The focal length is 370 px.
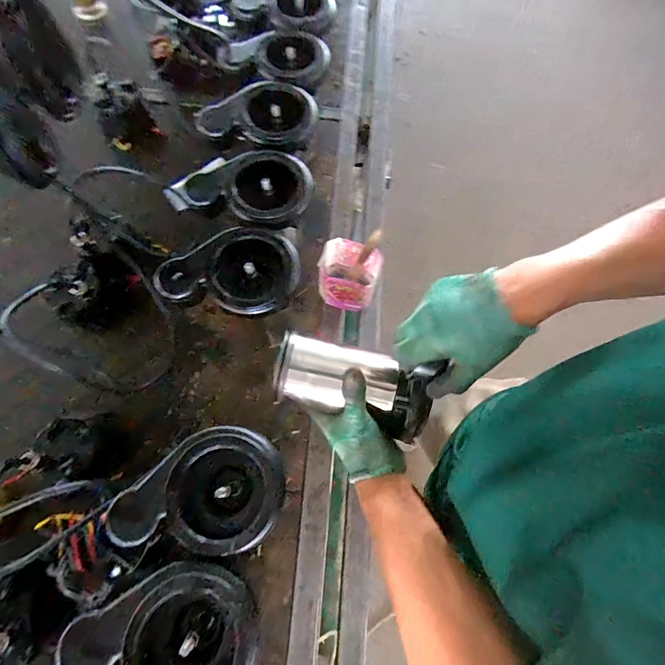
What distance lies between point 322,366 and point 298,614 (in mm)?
341

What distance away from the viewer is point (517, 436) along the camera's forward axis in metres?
0.331

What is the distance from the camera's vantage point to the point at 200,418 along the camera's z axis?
1.834ft

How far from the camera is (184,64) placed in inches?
27.83

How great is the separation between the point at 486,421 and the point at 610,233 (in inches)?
9.05

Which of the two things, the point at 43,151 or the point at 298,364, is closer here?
the point at 298,364

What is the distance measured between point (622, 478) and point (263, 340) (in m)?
0.480

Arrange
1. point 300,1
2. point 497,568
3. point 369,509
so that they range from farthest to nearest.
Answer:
point 300,1 > point 369,509 > point 497,568

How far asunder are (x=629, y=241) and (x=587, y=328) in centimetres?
28.3

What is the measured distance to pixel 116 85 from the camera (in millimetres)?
679

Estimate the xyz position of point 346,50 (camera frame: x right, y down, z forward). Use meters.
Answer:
(0.032, -0.625, 0.820)

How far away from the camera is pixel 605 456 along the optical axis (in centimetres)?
23.2

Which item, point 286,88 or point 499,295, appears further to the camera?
point 286,88

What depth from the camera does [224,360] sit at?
59.5cm

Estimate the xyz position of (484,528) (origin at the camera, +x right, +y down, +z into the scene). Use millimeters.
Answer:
(139, 179, 339)

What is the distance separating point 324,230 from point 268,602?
1.873ft

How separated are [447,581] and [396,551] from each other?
5.2 centimetres

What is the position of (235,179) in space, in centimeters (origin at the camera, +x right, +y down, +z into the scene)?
(-12.8, -20.1, 48.5)

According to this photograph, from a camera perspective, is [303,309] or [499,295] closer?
[499,295]

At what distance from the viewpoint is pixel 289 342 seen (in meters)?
0.460

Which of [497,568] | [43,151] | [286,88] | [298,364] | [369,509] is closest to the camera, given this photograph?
[497,568]

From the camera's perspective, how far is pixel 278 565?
1.670 ft

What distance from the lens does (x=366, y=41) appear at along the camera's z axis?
83.5 cm
